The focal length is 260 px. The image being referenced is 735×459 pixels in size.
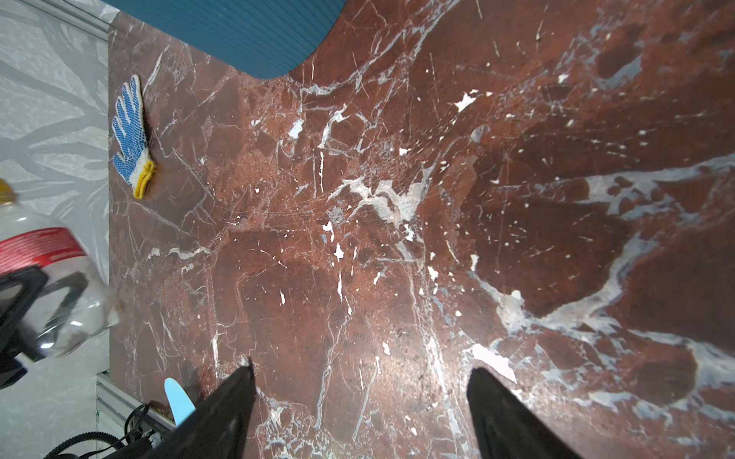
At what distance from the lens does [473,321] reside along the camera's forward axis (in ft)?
0.552

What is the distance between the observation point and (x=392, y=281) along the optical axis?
0.199 metres

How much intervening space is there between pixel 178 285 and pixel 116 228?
0.271 meters

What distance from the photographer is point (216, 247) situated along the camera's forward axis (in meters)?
0.326

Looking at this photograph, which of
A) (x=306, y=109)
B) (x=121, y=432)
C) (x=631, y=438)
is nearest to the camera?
(x=631, y=438)

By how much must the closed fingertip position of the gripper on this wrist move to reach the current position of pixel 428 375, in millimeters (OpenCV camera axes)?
(51, 45, 89)

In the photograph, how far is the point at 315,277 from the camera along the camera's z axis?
240 millimetres

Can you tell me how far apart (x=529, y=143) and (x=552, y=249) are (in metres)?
0.060

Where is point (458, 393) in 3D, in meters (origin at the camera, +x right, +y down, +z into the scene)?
(0.067, 0.101, 0.172)

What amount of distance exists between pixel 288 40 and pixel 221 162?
165 mm

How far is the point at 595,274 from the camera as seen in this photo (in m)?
0.137

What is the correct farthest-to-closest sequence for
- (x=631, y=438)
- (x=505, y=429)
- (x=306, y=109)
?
(x=306, y=109), (x=631, y=438), (x=505, y=429)

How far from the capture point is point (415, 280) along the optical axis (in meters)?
0.190

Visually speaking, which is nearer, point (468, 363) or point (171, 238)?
point (468, 363)

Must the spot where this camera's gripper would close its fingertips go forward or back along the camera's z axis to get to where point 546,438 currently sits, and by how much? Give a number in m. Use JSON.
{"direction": "back", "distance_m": 0.033}

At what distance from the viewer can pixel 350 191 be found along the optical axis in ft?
0.725

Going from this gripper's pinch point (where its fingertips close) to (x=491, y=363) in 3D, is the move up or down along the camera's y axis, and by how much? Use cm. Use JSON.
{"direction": "down", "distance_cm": 2.7}

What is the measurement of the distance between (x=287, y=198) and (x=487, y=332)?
0.203m

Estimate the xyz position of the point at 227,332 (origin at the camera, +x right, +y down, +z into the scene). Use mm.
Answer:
(-156, 114, 311)

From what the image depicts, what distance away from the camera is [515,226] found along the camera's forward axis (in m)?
0.157

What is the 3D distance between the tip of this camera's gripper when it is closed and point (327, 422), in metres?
0.174

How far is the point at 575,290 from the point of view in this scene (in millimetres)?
141

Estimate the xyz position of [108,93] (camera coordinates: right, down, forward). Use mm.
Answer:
(-531, -279, 553)

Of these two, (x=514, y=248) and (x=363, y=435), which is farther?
(x=363, y=435)

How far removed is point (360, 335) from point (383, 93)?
18.4 centimetres

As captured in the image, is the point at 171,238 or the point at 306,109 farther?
the point at 171,238

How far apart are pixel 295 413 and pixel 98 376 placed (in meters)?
0.609
